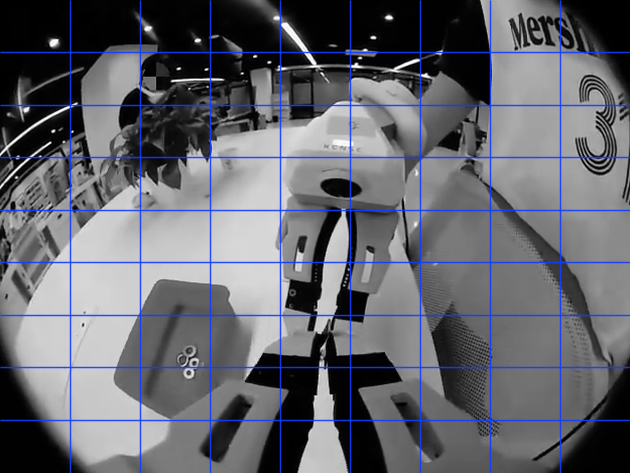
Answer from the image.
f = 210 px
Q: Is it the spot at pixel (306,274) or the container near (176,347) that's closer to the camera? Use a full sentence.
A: Out of the spot at pixel (306,274) and the container near (176,347), closest to the camera is the spot at pixel (306,274).
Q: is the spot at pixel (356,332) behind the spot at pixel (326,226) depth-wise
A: no
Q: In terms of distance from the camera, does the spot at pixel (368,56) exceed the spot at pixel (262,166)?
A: yes
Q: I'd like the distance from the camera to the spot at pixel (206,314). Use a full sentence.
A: The spot at pixel (206,314) lies at roughly 25.1 cm from the camera.
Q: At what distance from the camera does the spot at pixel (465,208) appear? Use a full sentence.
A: Along the camera's viewing axis, the spot at pixel (465,208) is 24.6 cm out.
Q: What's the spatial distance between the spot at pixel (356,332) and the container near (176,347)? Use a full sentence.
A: The actual distance between the spot at pixel (356,332) and the container near (176,347) is close to 23.2 cm.
